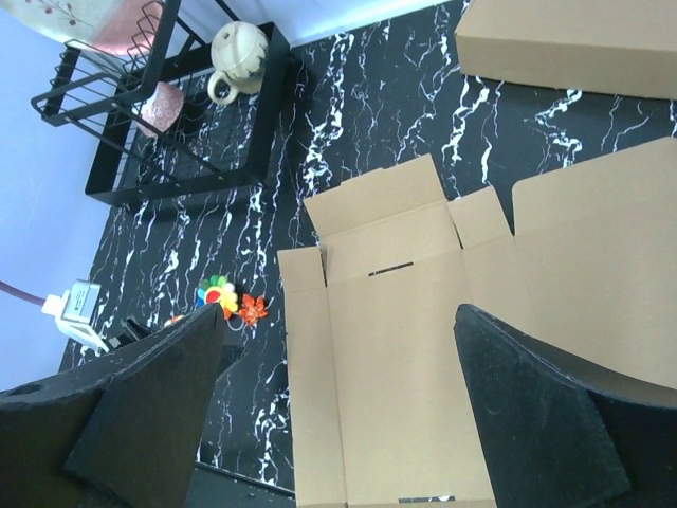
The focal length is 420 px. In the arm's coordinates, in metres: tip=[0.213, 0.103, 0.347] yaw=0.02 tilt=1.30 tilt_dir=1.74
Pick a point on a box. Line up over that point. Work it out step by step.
Box: pixel (384, 422)
Going straight down, the gripper lands at: (494, 386)
Offset right in the image: about -0.122 m
Offset up in the image: about -0.033 m
Image right, in the arm's axes = (cos(yaw), sin(yaw)) = (cos(0.02), sin(0.02)) = (1.000, 0.020)
Image up, in the arm's axes = (-sin(yaw), cos(yaw)) = (-0.020, 1.000)
Move = offset right * image right + offset up * image up = -0.122 * (1.000, 0.020) + (-0.033) * (-0.020, 1.000) = (-0.121, -0.035) m
Target = tip + move = (0.213, 0.103) + (-0.121, -0.035) = (0.092, 0.068) m
Distance to move = sqrt((-0.121)^2 + (-0.035)^2) = 0.126 m
Lined up already (within 0.02 m)? 0.126 >= 0.02, so no
